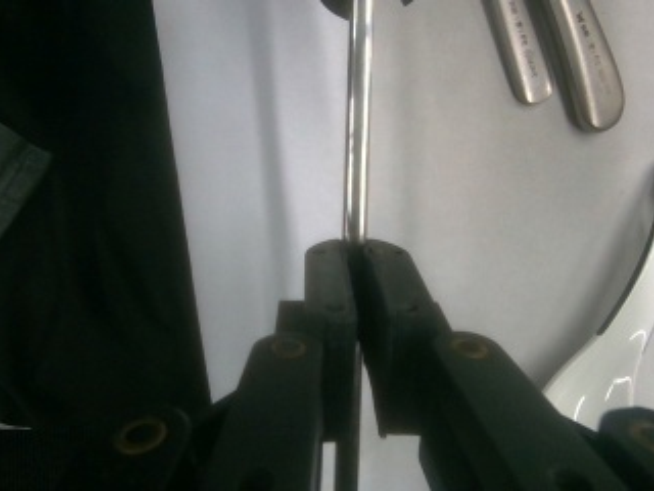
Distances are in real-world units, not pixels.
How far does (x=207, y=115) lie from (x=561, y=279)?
5.37 inches

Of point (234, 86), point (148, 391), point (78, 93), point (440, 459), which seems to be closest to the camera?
point (440, 459)

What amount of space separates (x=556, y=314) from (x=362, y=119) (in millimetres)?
118

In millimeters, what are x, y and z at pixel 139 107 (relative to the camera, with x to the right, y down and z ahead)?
(-88, -65, 205)

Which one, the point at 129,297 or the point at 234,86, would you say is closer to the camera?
the point at 234,86

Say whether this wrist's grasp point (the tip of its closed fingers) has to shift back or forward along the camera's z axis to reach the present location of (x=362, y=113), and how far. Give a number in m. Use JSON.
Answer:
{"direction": "back", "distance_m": 0.023}

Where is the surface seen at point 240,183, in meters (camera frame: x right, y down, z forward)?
(-0.028, -0.020, 0.145)

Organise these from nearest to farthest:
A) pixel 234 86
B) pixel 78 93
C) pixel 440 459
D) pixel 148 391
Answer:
pixel 440 459 < pixel 234 86 < pixel 78 93 < pixel 148 391

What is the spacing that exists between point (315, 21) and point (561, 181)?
10.1 cm

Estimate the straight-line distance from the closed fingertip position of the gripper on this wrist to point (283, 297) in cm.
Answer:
4.4

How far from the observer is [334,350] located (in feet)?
0.230

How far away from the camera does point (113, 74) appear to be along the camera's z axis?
20.0cm

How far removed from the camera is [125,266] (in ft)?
0.691

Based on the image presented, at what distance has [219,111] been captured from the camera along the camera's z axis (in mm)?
142

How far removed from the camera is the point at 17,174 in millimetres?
184

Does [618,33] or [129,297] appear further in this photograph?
[129,297]

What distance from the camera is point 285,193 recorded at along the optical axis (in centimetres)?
14.7

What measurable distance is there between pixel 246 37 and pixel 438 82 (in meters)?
0.065

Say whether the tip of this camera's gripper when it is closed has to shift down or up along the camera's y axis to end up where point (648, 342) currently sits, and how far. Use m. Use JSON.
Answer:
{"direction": "down", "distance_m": 0.030}

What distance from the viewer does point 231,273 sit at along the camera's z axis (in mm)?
147

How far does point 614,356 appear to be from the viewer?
0.156m

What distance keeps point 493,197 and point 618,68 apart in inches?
2.53

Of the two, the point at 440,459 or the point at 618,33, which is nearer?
the point at 440,459

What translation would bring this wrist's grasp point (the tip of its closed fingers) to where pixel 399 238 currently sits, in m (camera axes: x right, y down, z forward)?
(0.019, -0.009, 0.041)

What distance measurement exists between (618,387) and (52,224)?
0.774 ft

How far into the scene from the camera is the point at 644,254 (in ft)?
0.508

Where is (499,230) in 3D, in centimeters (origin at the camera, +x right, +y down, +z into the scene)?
(6.1, -0.5, 15.8)
